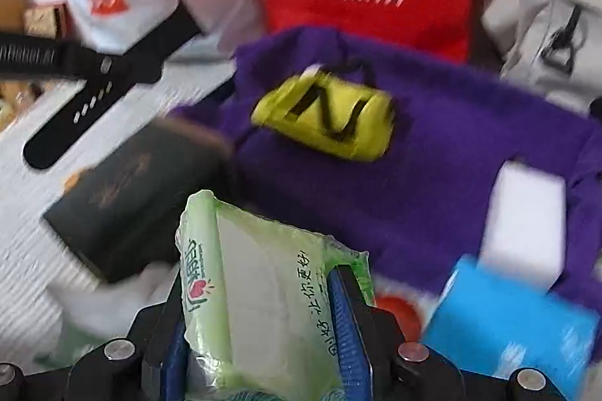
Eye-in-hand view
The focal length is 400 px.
Is the yellow pouch narrow enough for the jaws at an opening of 20 cm? Reply YES or NO. -> YES
The purple cloth at (x=422, y=153) is the target. Does the white foam block at (x=527, y=224) need to go farther from the camera or closer to it to reach it? Answer with one word. -> farther
Seen from the wrist camera, is moving the yellow pouch toward the white foam block at (x=527, y=224) a move to the right or to the left? -> right
Camera stays still; the purple cloth at (x=422, y=153) moves. Right or left to be horizontally centred? -> left
